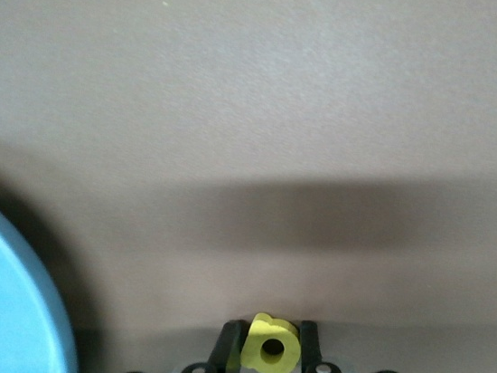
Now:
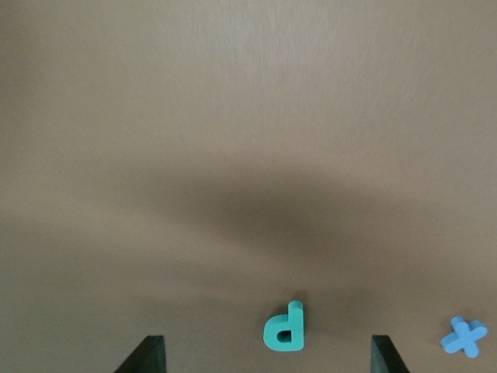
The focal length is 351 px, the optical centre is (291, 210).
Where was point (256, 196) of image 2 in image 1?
[454, 350]
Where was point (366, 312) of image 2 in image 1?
out of view
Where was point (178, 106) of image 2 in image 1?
[330, 283]
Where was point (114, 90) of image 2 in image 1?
[255, 292]
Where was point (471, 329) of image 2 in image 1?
out of view
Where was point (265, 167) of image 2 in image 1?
[455, 315]
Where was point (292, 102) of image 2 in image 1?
[465, 230]
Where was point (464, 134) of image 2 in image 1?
out of view
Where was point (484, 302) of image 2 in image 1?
out of view
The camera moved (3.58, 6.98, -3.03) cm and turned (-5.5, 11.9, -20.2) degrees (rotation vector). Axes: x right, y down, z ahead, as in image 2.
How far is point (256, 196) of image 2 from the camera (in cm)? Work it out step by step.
In image 1: (454, 350)
Lens distortion: small
With the camera's turn undone = (454, 350) rotated by (5.5, -11.9, 20.2) degrees = (323, 337)
Shift in y = 337 - 196 = 141 px
Pixels from centre = 337 - 210 = 127 px
Depth = (focal length * move down - pixels from centre * move ahead) / shift = (351 * 6.98 - 127 * (-3.03)) / 141 = (2449.98 - (-384.81)) / 141 = 2834.79 / 141 = 20.1 cm
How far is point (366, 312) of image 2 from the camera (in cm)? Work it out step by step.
In image 1: out of view, so can't triangulate
Depth by eye ~ 22.3 cm
